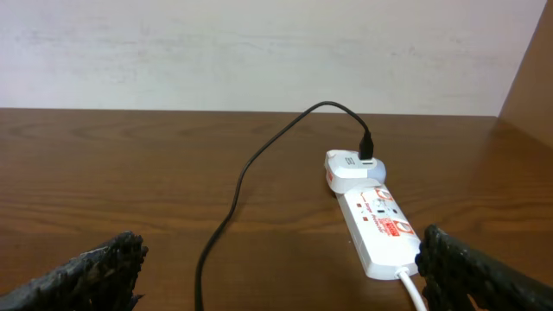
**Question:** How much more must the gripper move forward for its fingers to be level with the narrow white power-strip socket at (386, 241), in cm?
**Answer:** 14.7cm or so.

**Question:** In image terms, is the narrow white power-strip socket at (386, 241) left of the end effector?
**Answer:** no

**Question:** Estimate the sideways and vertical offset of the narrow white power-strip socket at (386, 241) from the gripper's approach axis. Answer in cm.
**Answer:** It's 11.2cm to the right and 12.4cm down.

